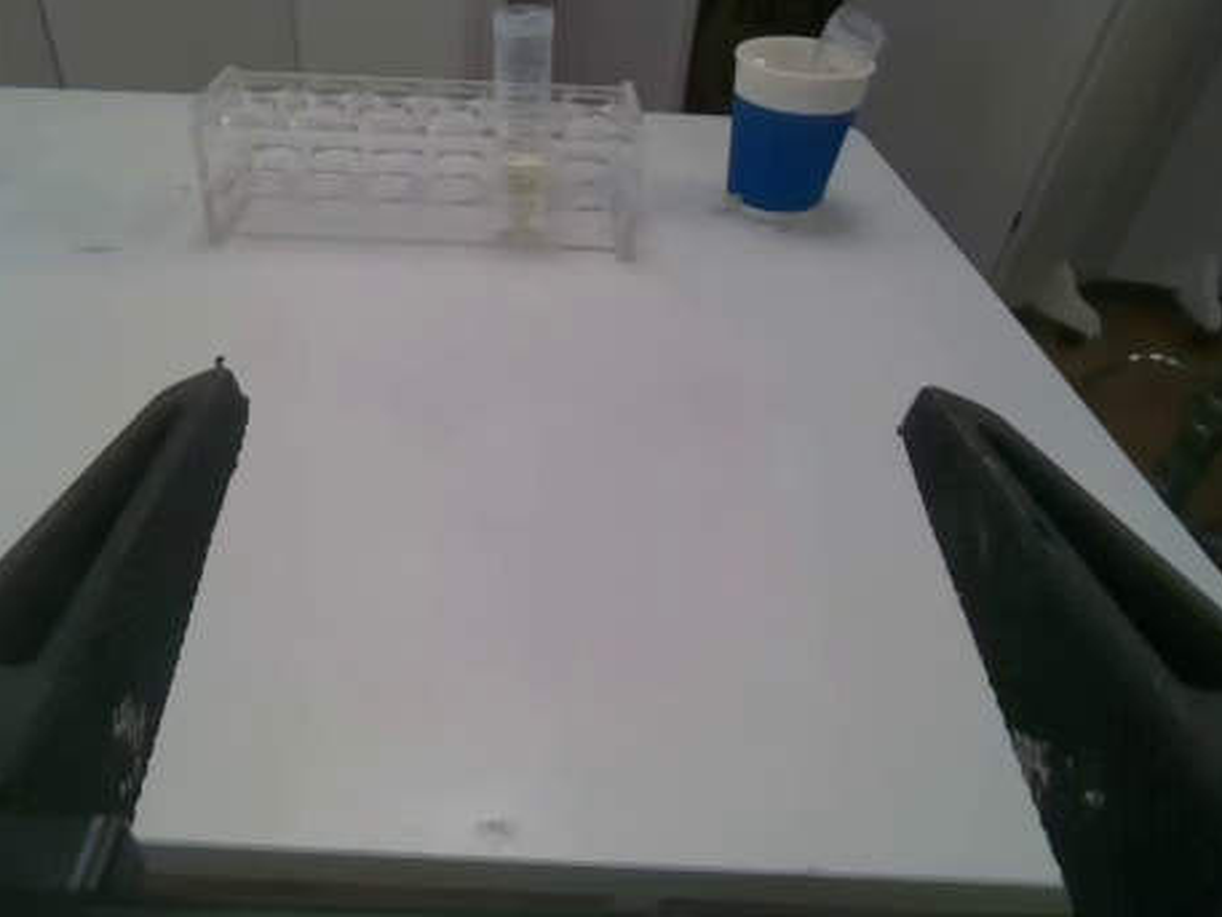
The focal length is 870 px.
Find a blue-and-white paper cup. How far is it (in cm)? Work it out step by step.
Position in the image: (795, 102)
Edge pixels: (756, 206), (811, 41)
Size in pixels = √((811 − 756)² + (206 − 41)²) = 174 px
Real size ≈ 9.9 cm
Depth = focal length × real size ÷ size in pixels = 870 × 9.9 ÷ 174 = 49.5 cm
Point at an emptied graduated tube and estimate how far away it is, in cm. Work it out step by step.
Position in the image: (522, 20)
Edge pixels: (524, 6), (524, 244)
Size in pixels = 244 − 6 = 238 px
Real size ≈ 12.1 cm
Depth = focal length × real size ÷ size in pixels = 870 × 12.1 ÷ 238 = 44.2 cm
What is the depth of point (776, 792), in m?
0.24
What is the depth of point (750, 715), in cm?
26.3
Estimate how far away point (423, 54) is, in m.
1.13
